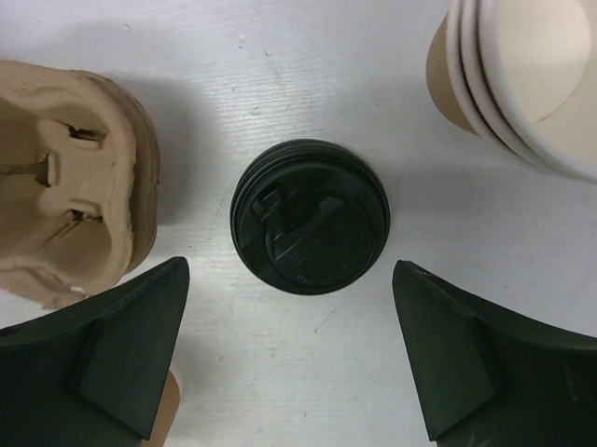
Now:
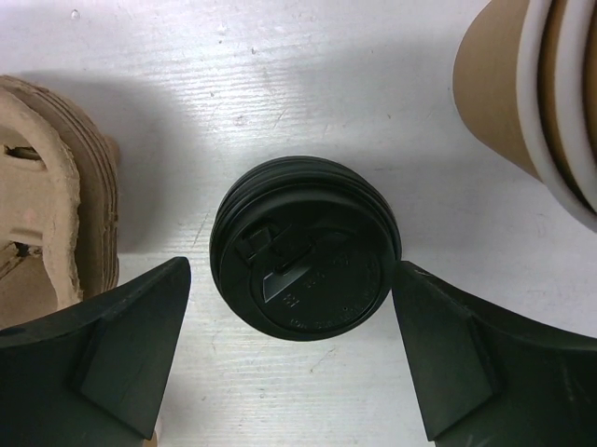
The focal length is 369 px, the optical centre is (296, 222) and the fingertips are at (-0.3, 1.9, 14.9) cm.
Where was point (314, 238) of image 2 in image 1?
[317, 201]
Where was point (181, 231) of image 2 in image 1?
[206, 204]
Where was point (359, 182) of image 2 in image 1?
[353, 157]
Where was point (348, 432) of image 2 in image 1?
[349, 390]
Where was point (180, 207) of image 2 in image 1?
[206, 183]
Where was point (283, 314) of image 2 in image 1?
[291, 270]
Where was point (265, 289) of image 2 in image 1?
[276, 247]
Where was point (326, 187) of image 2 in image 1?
[326, 159]
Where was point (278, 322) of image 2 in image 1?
[287, 277]
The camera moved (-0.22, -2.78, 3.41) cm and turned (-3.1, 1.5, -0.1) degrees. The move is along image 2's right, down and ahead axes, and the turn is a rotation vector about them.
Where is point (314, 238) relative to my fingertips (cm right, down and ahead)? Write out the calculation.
Same point in image 1: (317, 201)
Lens distortion: small
With the camera's turn undone = (317, 201) rotated by (3.1, -1.5, 0.1) degrees = (307, 181)
Parallax in y = 181 - 238 = -57 px
Pixels from centre = 181 - 222 = -41 px
Depth = (focal length · move down - pixels from centre · move ahead) / parallax = (369 · (-2.78) - (-41) · 3.41) / (-57) = (-1025.82 - (-139.81)) / (-57) = -886.01 / (-57) = 15.5 cm
Right of the camera = (x - centre x) · depth / focal length = (314 - 296) · 15.5 / 369 = 0.8 cm
Down from the camera = (y - centre y) · depth / focal length = (238 - 222) · 15.5 / 369 = 0.7 cm
Offset = (right, down, depth) - fingertips = (0.8, 0.7, 15.5) - (-0.3, 1.9, 14.9) = (1.1, -1.2, 0.6) cm
If I closed now, would that point be between the fingertips? maybe
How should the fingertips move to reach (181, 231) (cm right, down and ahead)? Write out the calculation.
Same point in image 1: (206, 204)
Lens distortion: small
With the camera's turn undone = (206, 204) rotated by (3.1, -1.5, 0.1) degrees = (195, 184)
Parallax in y = 184 - 231 = -47 px
Pixels from centre = 184 - 222 = -38 px
Depth = (focal length · move down - pixels from centre · move ahead) / parallax = (369 · (-2.78) - (-38) · 3.41) / (-47) = (-1025.82 - (-129.58)) / (-47) = -896.24 / (-47) = 19.1 cm
Right of the camera = (x - centre x) · depth / focal length = (181 - 296) · 19.1 / 369 = -6.0 cm
Down from the camera = (y - centre y) · depth / focal length = (231 - 222) · 19.1 / 369 = 0.5 cm
Offset = (right, down, depth) - fingertips = (-6.0, 0.5, 19.1) - (-0.3, 1.9, 14.9) = (-5.7, -1.4, 4.2) cm
If I closed now, would that point be between the fingertips? no
